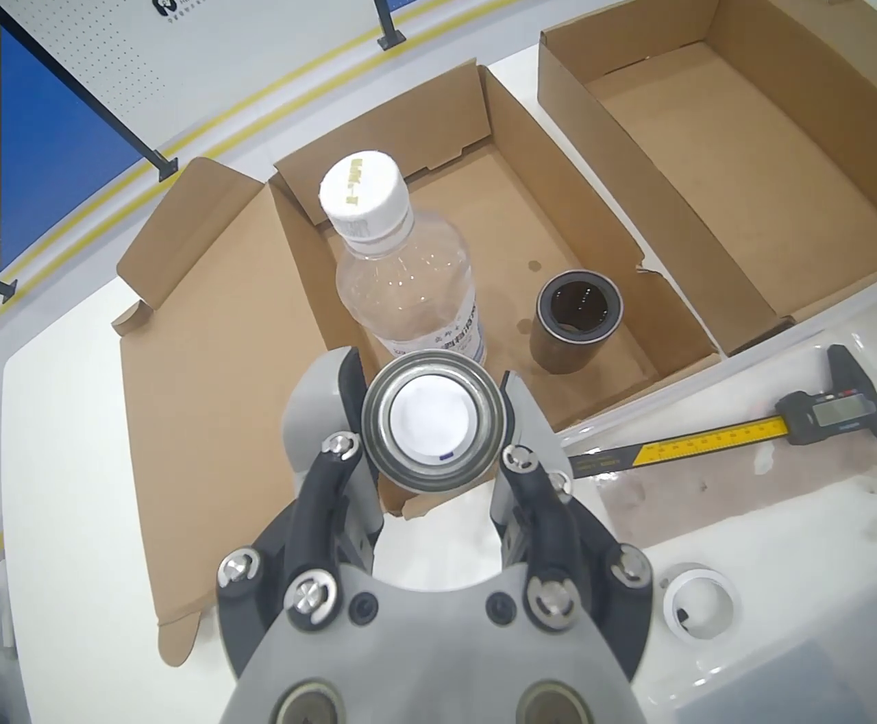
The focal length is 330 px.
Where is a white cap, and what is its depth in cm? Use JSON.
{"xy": [366, 197], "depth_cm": 10.7}
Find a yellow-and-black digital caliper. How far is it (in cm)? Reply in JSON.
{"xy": [719, 435], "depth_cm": 21.7}
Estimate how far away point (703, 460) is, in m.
0.221
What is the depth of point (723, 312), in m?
0.221
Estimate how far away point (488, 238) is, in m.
0.301
